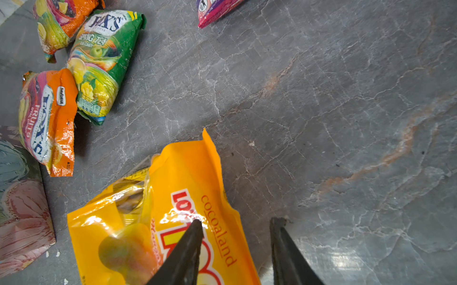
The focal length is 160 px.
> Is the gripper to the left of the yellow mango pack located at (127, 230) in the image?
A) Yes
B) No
B)
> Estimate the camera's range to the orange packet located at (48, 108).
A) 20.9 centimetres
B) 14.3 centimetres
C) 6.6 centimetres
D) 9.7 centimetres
A)
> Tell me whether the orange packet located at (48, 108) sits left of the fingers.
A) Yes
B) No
A)
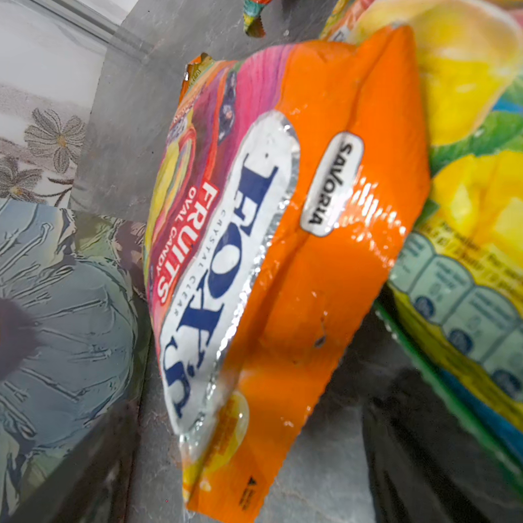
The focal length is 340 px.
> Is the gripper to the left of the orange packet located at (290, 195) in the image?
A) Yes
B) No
A)
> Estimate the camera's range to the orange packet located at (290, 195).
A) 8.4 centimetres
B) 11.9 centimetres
A)
